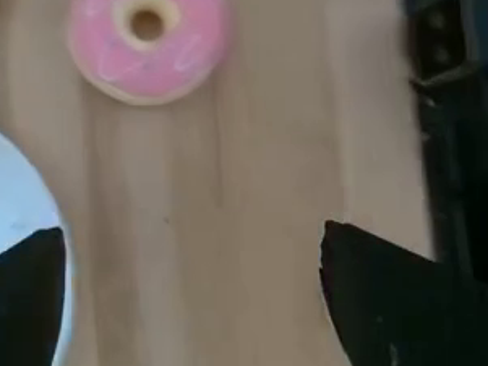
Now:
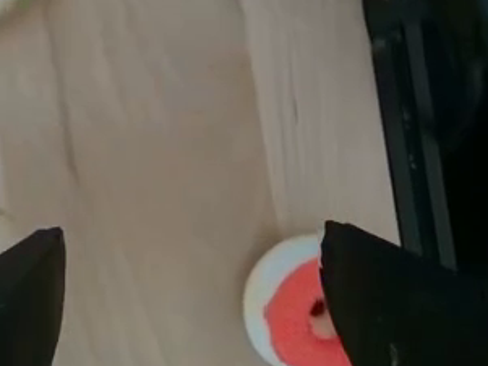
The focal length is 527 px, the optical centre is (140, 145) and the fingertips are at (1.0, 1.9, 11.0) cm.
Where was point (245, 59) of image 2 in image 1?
[335, 138]
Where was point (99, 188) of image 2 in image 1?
[234, 212]
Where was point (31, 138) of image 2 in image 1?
[195, 174]
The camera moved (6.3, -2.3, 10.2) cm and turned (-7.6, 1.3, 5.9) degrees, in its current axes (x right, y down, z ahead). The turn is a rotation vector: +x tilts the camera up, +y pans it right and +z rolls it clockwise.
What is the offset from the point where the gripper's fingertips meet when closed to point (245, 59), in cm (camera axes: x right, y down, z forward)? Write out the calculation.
In image 1: (335, 138)
Lens distortion: small
Without the rotation = (335, 138) rotated by (7.6, -1.3, -5.9) degrees = (319, 48)
Parallax in x = 319 − 245 = 74 px
Pixels from centre = 319 − 140 = 179 px
Depth = (focal length × move right − pixels from centre × move ahead) / parallax = (527 × 6.3 − 179 × 10.2) / 74 = (3320.1 − 1825.8) / 74 = 1494.3 / 74 = 20.2 cm
Right of the camera = (x − centre x) × depth / focal length = (245 − 140) × 20.2 / 527 = 4.0 cm
Down from the camera = (y − centre y) × depth / focal length = (59 − 145) × 20.2 / 527 = -3.3 cm
From the fingertips = (right, down, depth) − fingertips = (4.0, -3.3, 20.2) − (1.0, 1.9, 11.0) = (3.0, -5.2, 9.2) cm
Would the fingertips close on that exact spot? no
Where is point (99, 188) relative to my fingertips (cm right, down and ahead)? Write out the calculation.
In image 1: (234, 212)
Lens distortion: small
Without the rotation = (234, 212) rotated by (7.6, -1.3, -5.9) degrees = (224, 132)
Parallax in x = 224 − 99 = 125 px
Pixels from centre = 224 − 140 = 84 px
Depth = (focal length × move right − pixels from centre × move ahead) / parallax = (527 × 6.3 − 84 × 10.2) / 125 = (3320.1 − 856.8) / 125 = 2463.3 / 125 = 19.7 cm
Right of the camera = (x − centre x) × depth / focal length = (99 − 140) × 19.7 / 527 = -1.5 cm
Down from the camera = (y − centre y) × depth / focal length = (188 − 145) × 19.7 / 527 = 1.6 cm
From the fingertips = (right, down, depth) − fingertips = (-1.5, 1.6, 19.7) − (1.0, 1.9, 11.0) = (-2.5, -0.3, 8.7) cm
Would the fingertips close on that exact spot? no
